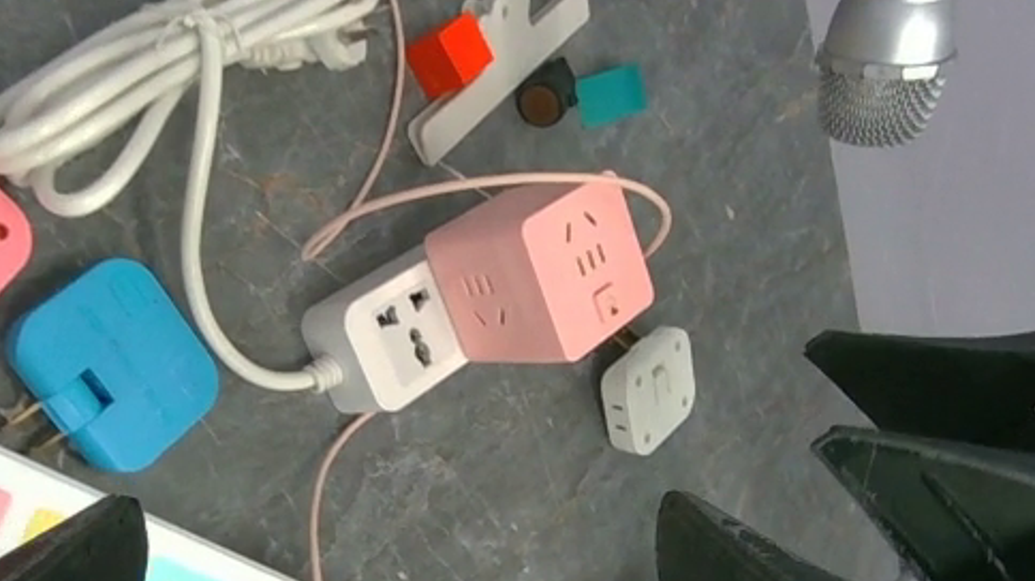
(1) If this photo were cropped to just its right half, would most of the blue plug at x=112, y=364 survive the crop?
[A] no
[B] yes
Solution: [A]
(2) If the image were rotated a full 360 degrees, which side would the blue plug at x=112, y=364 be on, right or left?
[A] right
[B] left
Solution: [B]
